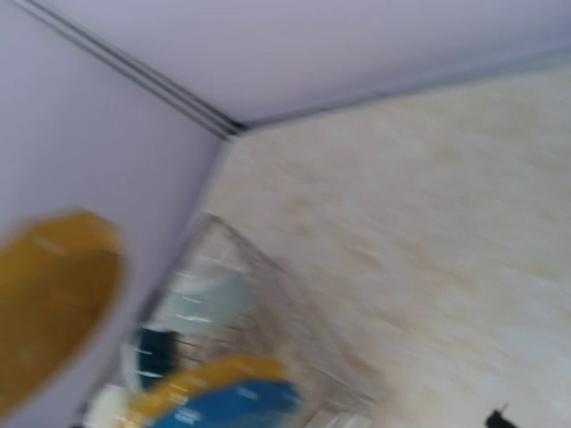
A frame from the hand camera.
Operator: Depth of the spot at pixel column 493, row 378 from the viewer?
Robot: 12.7in.
Operator: distance from camera to the spot at pixel column 227, row 406?
Robot: 12.4in.
Operator: What distance separates the spot at pixel column 543, row 410 from the camera?
Robot: 11.2in.
Operator: I want to know how far the spot at pixel column 277, row 414 is from the camera.
Robot: 13.4in.
